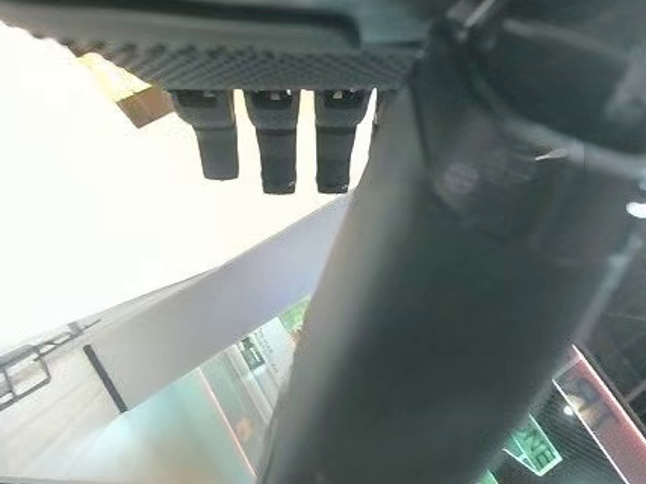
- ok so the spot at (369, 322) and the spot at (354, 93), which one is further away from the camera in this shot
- the spot at (354, 93)
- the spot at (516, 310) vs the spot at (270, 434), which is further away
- the spot at (270, 434)
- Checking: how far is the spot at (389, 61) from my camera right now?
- approx. 6.2 cm
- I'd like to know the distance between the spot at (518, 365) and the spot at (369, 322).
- approx. 2.1 cm
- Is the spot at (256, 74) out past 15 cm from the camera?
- no
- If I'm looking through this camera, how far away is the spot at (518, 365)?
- approx. 6.2 cm
